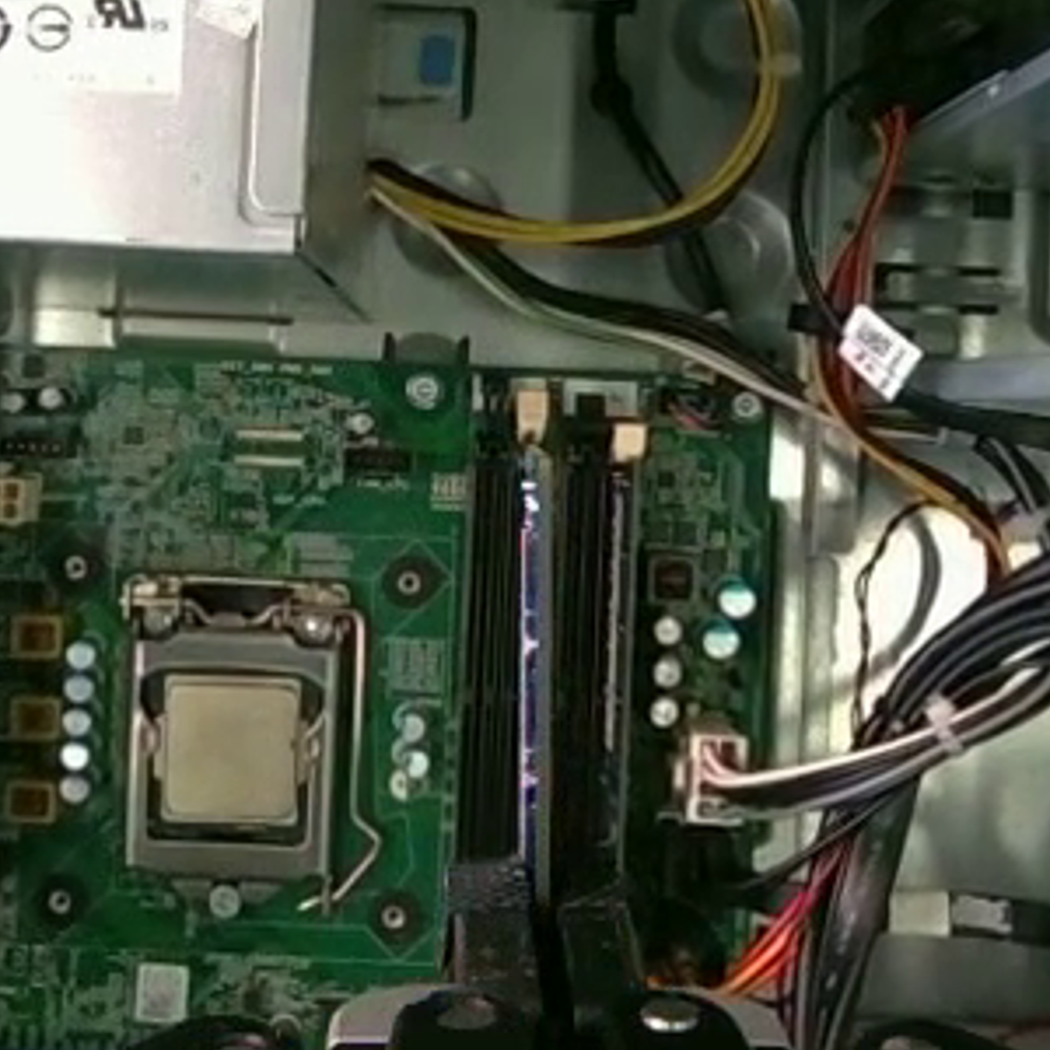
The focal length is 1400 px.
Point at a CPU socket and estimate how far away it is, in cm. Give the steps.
Location: (239, 659)
Edge pixels: (241, 582), (241, 883)
Size in pixels = 883 - 582 = 301 px
True size: about 6.6 cm
Distance from the camera = focal length * true size / size in pixels = 1400 * 6.6 / 301 = 30.7 cm
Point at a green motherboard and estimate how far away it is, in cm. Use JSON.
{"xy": [106, 631], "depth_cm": 31.0}
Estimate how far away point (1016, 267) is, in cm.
32.1
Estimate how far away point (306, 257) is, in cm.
18.0
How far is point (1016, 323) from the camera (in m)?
0.321
